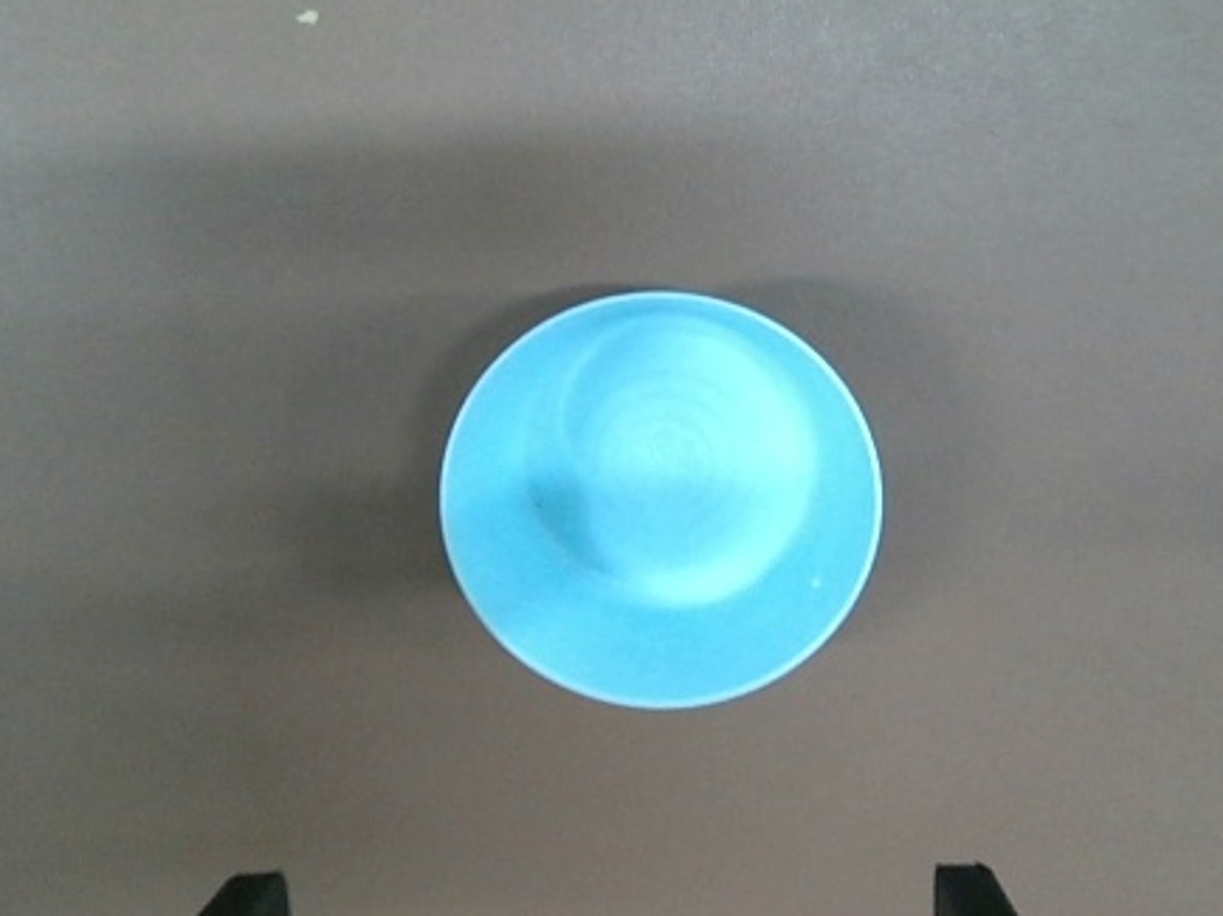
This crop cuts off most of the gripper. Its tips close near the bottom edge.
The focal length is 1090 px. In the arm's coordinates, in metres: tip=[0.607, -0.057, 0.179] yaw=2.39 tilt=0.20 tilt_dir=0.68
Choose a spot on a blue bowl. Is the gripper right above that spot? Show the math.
Blue bowl: at (663, 466)
Where the gripper would land: (661, 495)
Error right in the picture ≈ 0.000 m
Error up in the picture ≈ 0.010 m
Picture right, in the arm's axes = (cos(yaw), sin(yaw)) = (cos(2.39), sin(2.39)) = (-0.731, 0.683)
Picture up, in the arm's axes = (-sin(yaw), cos(yaw)) = (-0.683, -0.731)
Move = error right · picture right + error up · picture up = 0.000 · (-0.731, 0.683) + 0.010 · (-0.683, -0.731) = (-0.007, -0.007) m
Goal = tip + move = (0.607, -0.057) + (-0.007, -0.007) = (0.600, -0.064) m
Distance to move = √((-0.007)² + (-0.007)²) = 0.010 m
Lined up (within 0.02 m)? 0.010 < 0.02, so yes
